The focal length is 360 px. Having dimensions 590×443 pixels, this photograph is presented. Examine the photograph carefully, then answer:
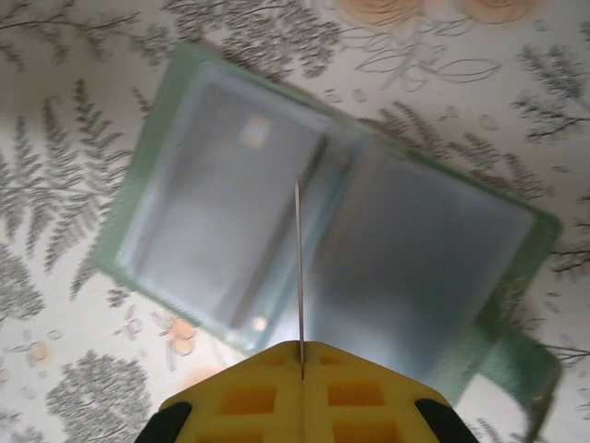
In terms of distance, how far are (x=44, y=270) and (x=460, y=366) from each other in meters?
0.190

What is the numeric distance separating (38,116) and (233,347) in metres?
0.143

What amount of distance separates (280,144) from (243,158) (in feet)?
0.055

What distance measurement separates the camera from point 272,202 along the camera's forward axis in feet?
0.484

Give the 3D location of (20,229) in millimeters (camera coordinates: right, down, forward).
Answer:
(-135, 4, 176)

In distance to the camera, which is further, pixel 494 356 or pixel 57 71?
pixel 57 71

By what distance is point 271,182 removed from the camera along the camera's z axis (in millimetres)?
147

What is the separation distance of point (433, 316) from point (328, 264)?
0.144 ft

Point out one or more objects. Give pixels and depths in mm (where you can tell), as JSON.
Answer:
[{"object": "card holder", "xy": [231, 203], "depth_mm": 152}, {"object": "credit card", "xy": [298, 267]}]

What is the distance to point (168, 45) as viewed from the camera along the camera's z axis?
156 millimetres

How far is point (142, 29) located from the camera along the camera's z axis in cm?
15.8

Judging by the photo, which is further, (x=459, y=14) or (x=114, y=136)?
(x=114, y=136)

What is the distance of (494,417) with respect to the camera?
0.132 m

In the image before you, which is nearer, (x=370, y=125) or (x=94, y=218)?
(x=370, y=125)

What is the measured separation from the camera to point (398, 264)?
137 millimetres

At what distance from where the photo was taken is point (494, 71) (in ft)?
0.421

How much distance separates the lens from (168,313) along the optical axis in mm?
160

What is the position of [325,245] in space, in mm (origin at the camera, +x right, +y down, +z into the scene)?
(12, 9, 143)
